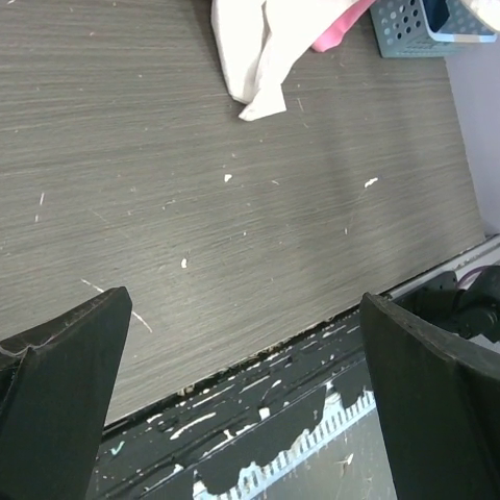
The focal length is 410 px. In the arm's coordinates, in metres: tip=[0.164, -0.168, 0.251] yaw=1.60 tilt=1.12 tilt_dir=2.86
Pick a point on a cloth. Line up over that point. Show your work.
Cloth: at (263, 35)
Where the gripper would land: (93, 304)
Offset right in the picture ~ 0.144 m
Offset up in the picture ~ 0.289 m
Picture right, in the arm's axes = (cos(yaw), sin(yaw)) = (cos(1.60), sin(1.60)) = (-0.029, 1.000)
Picture up, in the arm's axes = (-sin(yaw), cos(yaw)) = (-1.000, -0.029)
Move = offset right * picture right + offset up * picture up = 0.144 * (-0.029, 1.000) + 0.289 * (-1.000, -0.029) = (-0.293, 0.136) m
Target = tip + move = (0.164, -0.168) + (-0.293, 0.136) = (-0.129, -0.032) m
Length of the move = sqrt((-0.293)**2 + 0.136**2) = 0.323 m
Lined up before moving (within 0.02 m)? 0.323 >= 0.02, so no
